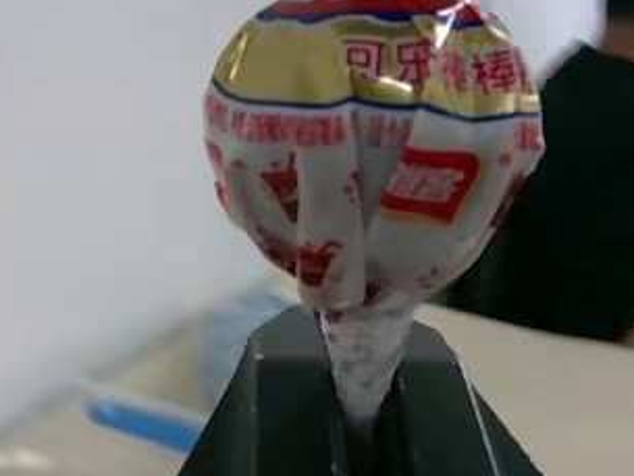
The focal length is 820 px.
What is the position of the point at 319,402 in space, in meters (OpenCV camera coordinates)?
(0.000, 0.014, 0.071)

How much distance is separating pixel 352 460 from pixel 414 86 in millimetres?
33

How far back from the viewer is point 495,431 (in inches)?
2.78

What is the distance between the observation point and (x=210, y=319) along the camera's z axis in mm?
709

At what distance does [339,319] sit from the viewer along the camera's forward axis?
72 mm

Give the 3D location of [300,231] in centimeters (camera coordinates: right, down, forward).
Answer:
(-0.1, 0.0, 7.0)

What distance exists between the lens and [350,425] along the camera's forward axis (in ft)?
0.239

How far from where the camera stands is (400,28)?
0.071 meters

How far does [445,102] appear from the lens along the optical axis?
6.9 cm

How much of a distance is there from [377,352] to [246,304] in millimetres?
680

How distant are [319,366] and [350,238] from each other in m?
0.013

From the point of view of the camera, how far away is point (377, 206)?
2.71 inches

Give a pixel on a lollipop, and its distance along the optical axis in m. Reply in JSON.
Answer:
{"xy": [373, 134], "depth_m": 0.068}

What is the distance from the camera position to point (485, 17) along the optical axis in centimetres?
7.4
